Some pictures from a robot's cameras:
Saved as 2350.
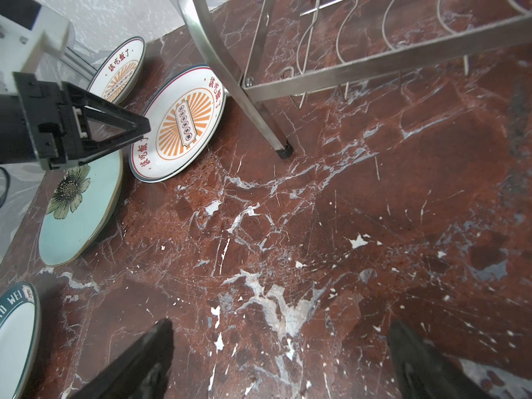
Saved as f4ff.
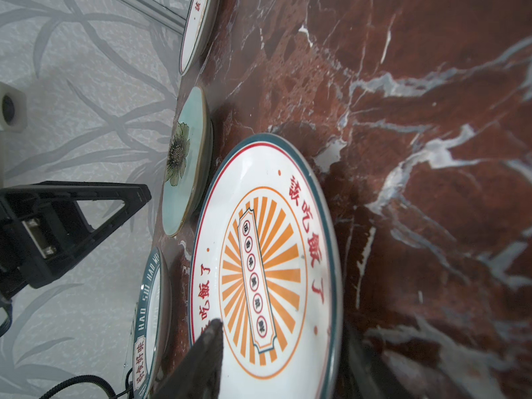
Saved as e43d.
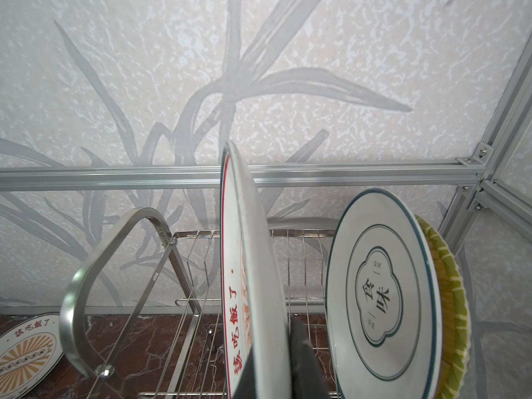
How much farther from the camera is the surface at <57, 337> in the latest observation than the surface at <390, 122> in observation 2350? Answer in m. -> 0.397 metres.
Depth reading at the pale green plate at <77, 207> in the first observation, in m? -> 0.394 metres.
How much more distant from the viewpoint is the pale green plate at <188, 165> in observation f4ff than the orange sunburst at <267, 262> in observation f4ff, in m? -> 0.205 metres.
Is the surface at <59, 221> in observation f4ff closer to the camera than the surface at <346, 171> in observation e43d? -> Yes.
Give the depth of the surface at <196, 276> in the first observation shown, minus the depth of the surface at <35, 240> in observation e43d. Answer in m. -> -0.312 metres.
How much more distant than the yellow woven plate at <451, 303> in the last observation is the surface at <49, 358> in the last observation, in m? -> 0.394 metres.
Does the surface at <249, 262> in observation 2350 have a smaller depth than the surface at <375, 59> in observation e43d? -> Yes.
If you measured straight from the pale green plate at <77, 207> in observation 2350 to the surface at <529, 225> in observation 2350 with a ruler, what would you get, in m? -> 0.543 metres.
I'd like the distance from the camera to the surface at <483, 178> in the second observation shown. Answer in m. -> 0.065 metres.
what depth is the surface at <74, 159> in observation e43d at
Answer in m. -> 0.432 metres.
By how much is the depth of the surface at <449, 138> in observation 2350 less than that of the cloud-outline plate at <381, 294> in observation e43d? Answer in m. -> 0.050 metres.
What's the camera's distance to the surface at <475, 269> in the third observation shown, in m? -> 0.402 metres.
